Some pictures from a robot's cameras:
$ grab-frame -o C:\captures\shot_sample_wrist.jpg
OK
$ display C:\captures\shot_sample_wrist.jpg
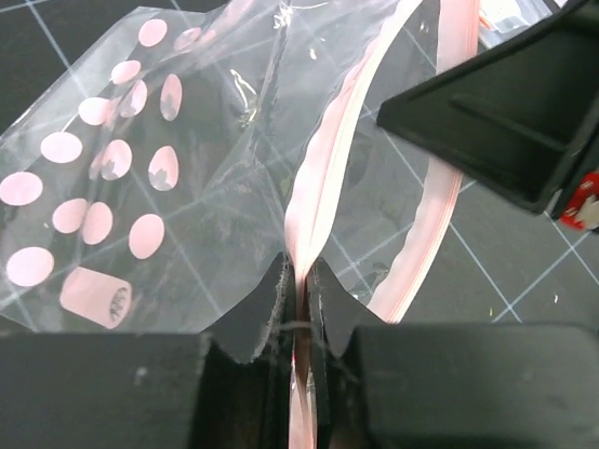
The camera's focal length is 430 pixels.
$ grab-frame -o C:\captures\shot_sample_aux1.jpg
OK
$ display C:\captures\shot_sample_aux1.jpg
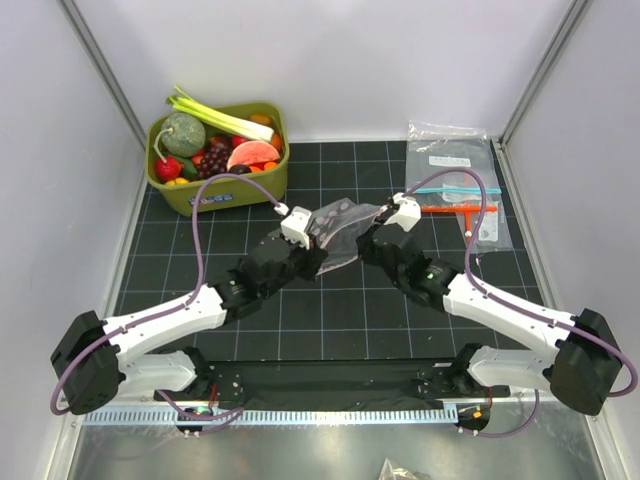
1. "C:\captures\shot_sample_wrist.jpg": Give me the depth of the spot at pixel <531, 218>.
41 cm
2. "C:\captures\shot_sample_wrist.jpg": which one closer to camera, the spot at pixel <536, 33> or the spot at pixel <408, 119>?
the spot at pixel <536, 33>
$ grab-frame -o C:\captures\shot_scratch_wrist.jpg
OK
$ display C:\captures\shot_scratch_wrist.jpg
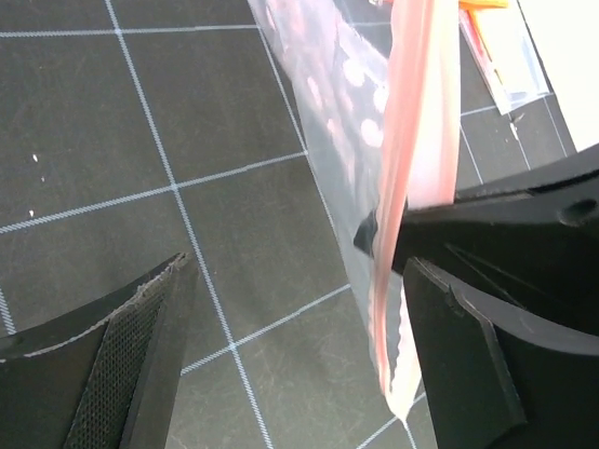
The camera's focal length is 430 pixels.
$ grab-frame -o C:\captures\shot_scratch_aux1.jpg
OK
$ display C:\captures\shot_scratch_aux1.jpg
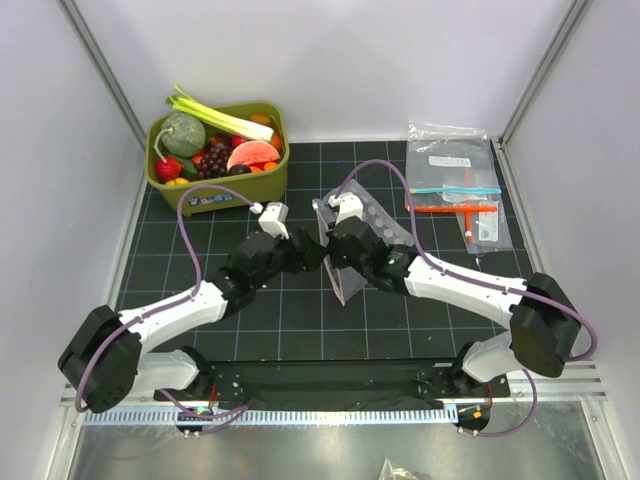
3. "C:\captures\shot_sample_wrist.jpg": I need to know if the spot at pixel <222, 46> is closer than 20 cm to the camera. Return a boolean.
false
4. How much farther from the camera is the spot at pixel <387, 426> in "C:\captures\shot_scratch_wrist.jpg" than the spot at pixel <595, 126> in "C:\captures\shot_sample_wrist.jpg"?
19 cm
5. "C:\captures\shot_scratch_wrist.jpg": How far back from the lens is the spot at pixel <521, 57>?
54 cm
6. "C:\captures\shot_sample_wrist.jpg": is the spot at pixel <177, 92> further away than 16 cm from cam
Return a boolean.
true
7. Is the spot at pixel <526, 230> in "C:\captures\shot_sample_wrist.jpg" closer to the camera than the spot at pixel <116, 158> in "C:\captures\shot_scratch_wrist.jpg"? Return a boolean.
false
